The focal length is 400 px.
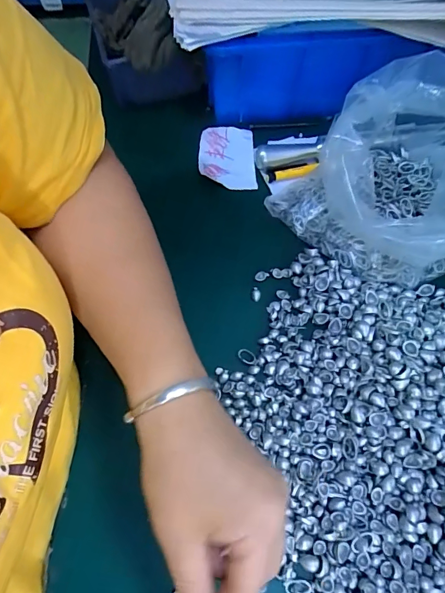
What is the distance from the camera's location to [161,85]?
39.6 centimetres

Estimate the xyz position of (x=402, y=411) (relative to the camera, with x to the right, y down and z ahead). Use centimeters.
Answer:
(12.3, 8.0, 26.9)

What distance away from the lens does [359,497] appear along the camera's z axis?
9.96 inches

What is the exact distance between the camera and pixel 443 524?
247 mm

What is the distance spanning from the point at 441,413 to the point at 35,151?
0.977 feet

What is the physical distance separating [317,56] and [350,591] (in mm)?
405

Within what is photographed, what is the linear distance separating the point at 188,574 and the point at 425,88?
36.5 centimetres

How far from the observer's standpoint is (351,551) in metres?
0.24

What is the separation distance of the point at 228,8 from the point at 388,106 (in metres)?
0.15

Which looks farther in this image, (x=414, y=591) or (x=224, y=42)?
(x=224, y=42)

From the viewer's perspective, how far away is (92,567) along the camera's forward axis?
0.802 feet

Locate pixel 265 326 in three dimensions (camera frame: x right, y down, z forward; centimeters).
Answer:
(3.5, 2.6, 31.7)

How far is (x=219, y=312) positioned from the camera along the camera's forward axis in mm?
327

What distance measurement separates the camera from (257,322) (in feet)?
1.05

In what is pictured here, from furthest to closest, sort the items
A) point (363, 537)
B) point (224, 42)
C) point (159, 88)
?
point (159, 88) → point (224, 42) → point (363, 537)

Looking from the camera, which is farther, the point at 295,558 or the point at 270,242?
the point at 270,242

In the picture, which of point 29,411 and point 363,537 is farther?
point 363,537

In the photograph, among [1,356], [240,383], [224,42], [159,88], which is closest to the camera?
[1,356]

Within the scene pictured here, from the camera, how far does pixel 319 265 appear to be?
333 mm

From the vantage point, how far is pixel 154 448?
7.84 inches

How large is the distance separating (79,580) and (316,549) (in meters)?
0.15

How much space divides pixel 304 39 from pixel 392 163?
124 mm

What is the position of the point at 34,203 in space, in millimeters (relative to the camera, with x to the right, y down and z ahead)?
(-107, -52, 236)
